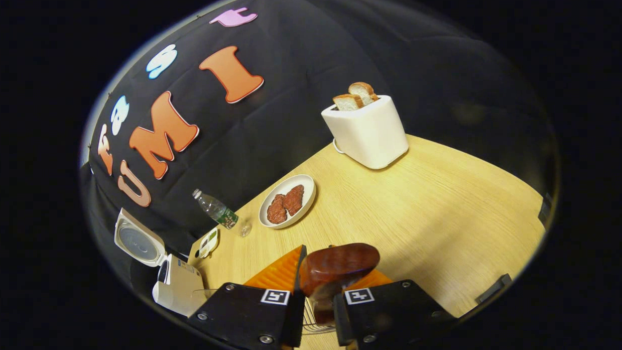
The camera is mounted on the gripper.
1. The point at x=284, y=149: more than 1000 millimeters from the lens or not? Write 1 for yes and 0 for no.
0
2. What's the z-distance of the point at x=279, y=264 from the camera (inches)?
About 4.1 inches.
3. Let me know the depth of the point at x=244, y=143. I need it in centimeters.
Approximately 58.4 centimeters.
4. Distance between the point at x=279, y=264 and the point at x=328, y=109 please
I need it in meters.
It comes to 0.418 meters.
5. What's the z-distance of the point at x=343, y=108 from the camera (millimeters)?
The point at x=343, y=108 sits about 333 millimeters away.
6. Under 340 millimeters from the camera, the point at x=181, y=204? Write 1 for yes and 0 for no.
0
